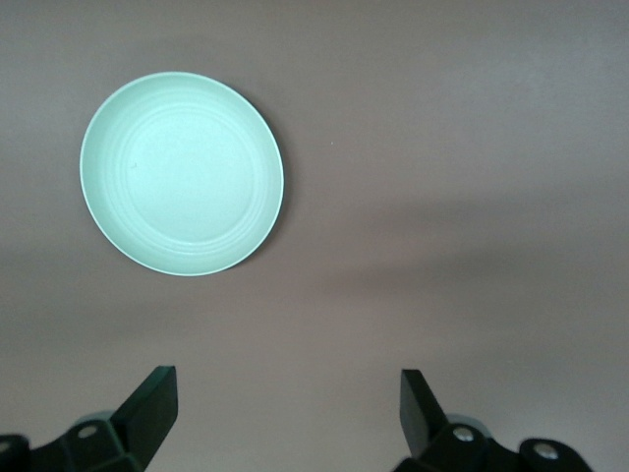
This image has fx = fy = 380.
- the plate width across (inches): 8.9
- camera-to-plate distance (inches): 17.5
